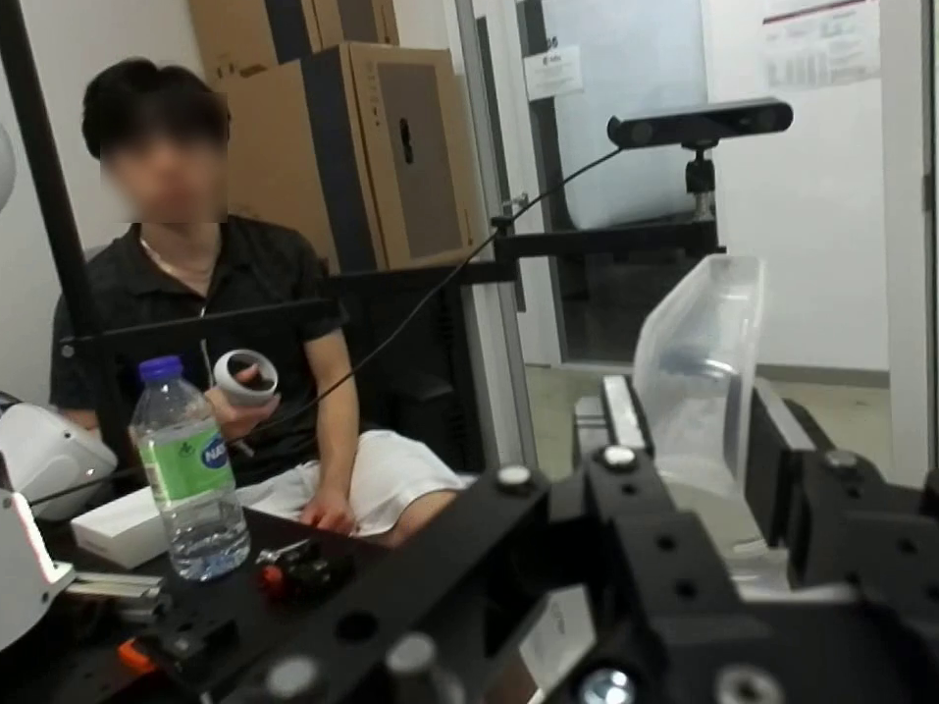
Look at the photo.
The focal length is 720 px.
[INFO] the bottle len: 20.9 cm
